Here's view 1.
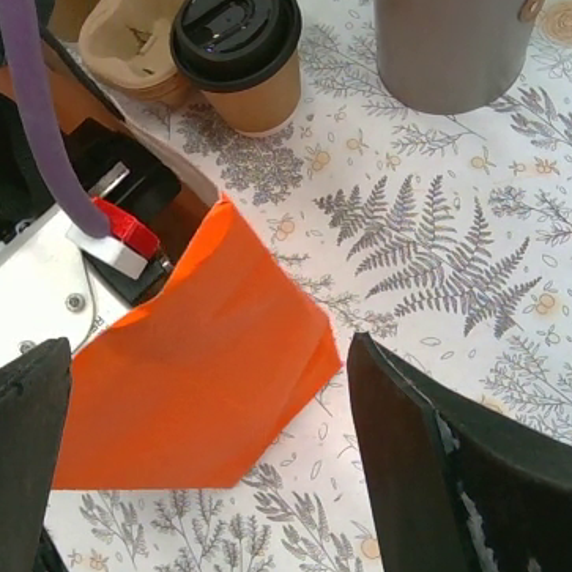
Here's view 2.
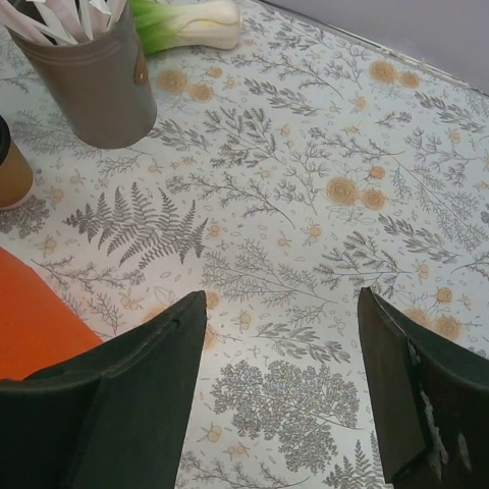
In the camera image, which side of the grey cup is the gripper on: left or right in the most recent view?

Right

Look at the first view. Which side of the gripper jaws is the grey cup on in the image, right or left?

Right

